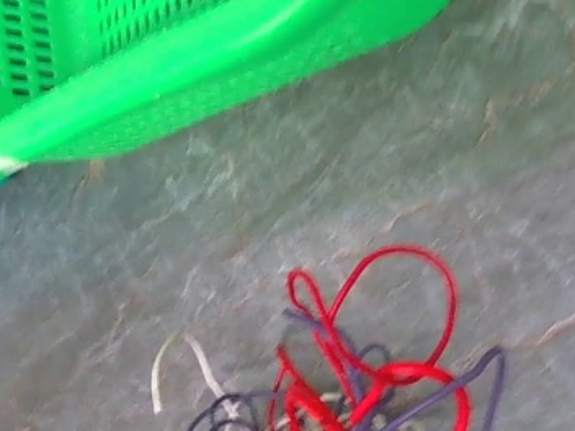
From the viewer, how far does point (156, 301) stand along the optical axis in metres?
0.28

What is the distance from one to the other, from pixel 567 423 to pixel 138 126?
6.64 inches

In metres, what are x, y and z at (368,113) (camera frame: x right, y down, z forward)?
(0.029, -0.036, 0.225)

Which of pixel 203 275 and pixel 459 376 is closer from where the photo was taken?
pixel 459 376

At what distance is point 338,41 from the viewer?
0.19 meters

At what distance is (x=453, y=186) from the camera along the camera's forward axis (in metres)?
0.20

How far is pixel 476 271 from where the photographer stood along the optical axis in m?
0.20

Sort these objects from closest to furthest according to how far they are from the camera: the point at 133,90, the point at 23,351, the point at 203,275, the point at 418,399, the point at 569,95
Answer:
1. the point at 133,90
2. the point at 569,95
3. the point at 418,399
4. the point at 203,275
5. the point at 23,351

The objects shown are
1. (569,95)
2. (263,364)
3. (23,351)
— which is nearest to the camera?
(569,95)

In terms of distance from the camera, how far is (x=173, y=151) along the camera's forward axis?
28.1cm

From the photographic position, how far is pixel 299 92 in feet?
0.80

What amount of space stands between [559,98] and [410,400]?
10.7cm

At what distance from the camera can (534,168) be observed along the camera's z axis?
0.621 feet

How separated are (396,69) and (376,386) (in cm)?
10.7

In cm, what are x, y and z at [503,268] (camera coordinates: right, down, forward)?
(6.7, 1.6, 19.3)

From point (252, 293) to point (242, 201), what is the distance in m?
0.04

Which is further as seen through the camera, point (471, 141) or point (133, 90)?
point (471, 141)

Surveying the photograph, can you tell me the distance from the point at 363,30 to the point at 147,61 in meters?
0.07

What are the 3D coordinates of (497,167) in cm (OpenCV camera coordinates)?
(6.6, -1.5, 19.6)

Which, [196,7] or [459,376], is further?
[196,7]

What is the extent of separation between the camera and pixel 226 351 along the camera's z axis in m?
0.26

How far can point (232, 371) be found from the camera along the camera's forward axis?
254 millimetres

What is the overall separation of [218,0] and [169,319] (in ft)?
0.44
